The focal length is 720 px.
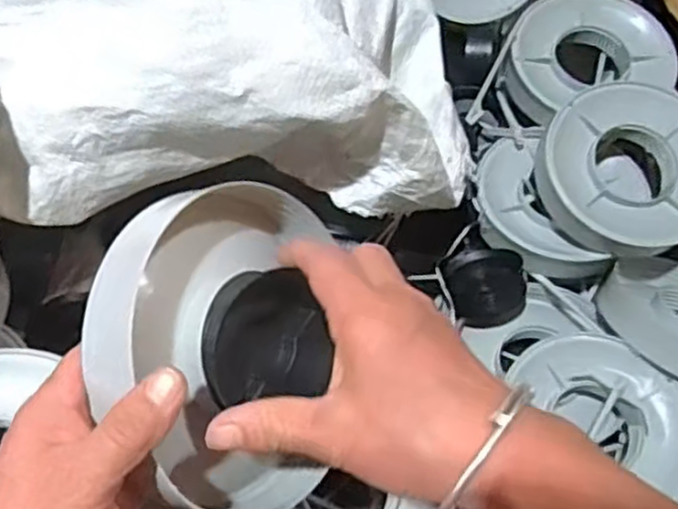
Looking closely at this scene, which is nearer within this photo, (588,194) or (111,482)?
(111,482)

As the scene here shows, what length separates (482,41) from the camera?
773 millimetres

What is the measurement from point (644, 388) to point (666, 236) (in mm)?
140

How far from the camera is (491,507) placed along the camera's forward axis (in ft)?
0.86

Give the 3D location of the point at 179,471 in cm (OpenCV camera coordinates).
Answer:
(-7.3, 9.9, 31.7)

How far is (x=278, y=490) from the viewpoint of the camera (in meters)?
0.36

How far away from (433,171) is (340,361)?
0.972ft

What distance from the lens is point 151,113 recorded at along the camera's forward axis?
17.81 inches

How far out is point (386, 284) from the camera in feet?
1.00

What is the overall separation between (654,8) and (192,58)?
573 mm

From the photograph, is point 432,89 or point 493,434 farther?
point 432,89

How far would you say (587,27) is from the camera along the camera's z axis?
2.516 feet

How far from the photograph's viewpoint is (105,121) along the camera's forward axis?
451 millimetres

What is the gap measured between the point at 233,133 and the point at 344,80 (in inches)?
3.21

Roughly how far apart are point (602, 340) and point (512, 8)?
14.07 inches

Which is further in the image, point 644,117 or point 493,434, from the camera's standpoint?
point 644,117

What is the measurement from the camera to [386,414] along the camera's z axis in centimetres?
27.4

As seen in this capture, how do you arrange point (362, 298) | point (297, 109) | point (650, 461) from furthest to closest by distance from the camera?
point (650, 461) > point (297, 109) > point (362, 298)

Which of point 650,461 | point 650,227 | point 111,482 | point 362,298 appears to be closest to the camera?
point 111,482

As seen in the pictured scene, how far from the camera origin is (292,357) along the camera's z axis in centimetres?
34.6

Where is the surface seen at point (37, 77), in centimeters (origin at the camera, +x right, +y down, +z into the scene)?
(-20.7, -12.2, 47.4)

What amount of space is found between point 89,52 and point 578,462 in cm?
37.5

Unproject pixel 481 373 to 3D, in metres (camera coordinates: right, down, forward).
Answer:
(0.053, 0.045, 0.280)
